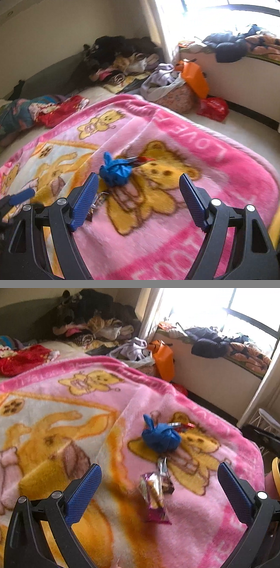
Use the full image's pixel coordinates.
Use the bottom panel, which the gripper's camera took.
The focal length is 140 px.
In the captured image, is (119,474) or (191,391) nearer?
(119,474)

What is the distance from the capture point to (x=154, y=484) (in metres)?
0.174

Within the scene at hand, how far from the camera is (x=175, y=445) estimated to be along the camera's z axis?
0.857 feet

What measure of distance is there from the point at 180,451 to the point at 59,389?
379 mm

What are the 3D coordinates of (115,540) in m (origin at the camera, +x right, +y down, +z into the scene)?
(-0.034, 0.132, 0.127)

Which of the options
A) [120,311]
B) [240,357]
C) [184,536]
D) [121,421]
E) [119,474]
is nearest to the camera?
[184,536]

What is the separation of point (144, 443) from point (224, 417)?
1521mm

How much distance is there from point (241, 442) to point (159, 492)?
0.323 meters

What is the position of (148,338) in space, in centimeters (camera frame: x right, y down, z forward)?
(8.2, -114.7, 156.7)

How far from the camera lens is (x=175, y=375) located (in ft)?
5.358

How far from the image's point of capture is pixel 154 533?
0.471 ft

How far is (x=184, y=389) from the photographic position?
5.024 feet

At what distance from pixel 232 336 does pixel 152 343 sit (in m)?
0.952

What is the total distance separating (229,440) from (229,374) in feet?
4.100

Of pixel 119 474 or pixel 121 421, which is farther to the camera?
pixel 121 421

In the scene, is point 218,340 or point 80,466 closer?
point 80,466

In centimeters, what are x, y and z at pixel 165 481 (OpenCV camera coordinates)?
(3.5, 7.6, 19.1)

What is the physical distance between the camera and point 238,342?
40.63 inches

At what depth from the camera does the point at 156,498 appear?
0.155 metres

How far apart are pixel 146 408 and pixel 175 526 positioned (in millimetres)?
273

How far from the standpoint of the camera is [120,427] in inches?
10.25

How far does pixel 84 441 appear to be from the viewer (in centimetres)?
23.0

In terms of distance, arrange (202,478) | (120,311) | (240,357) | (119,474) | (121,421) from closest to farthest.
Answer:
(119,474) < (202,478) < (121,421) < (240,357) < (120,311)
